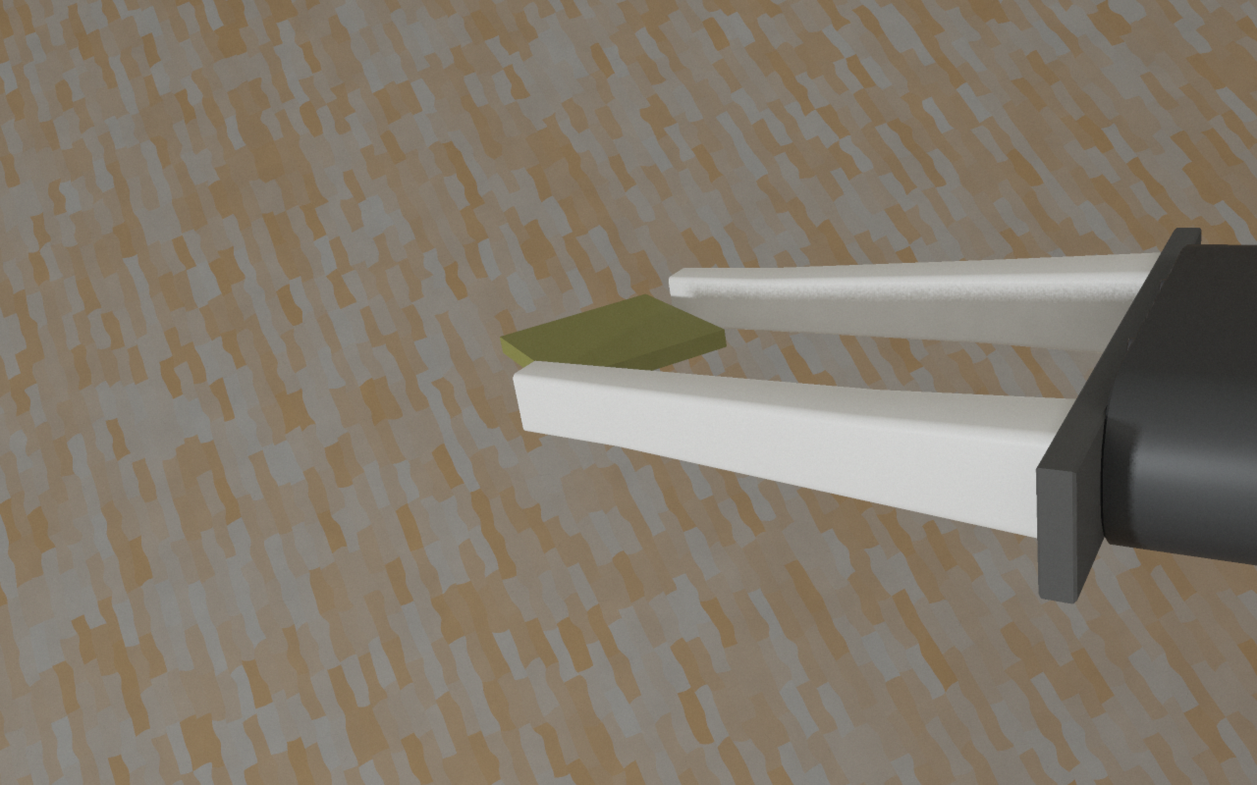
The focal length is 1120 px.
The distance from the camera to the point at (928,97) comes out to 1531 mm.
The depth of the tile located at (618,337) is 290 mm.
Measured from the camera, the point at (1059,306) is 262 mm away.
In camera coordinates, the point at (766,430) has a depth of 220 mm.
The image puts the point at (704,279) at a depth of 310 mm.
The point at (1126,403) is at a depth of 184 mm.
